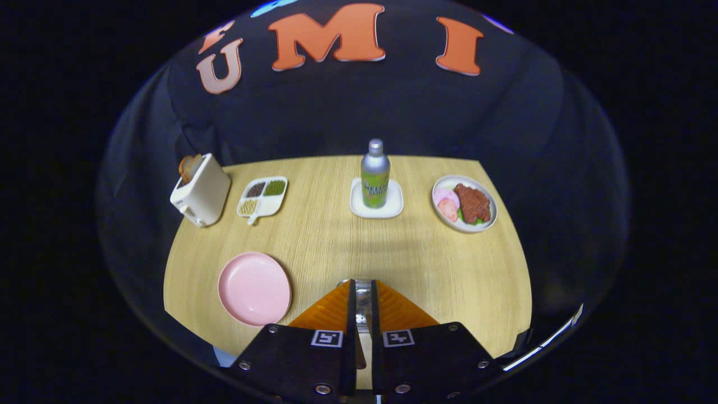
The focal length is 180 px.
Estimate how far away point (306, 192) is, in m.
0.527
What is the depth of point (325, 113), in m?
0.562
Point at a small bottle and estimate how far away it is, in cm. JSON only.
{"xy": [374, 161], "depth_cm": 34.6}
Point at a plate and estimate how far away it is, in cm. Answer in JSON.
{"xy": [255, 292], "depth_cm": 32.5}
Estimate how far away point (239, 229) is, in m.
0.442
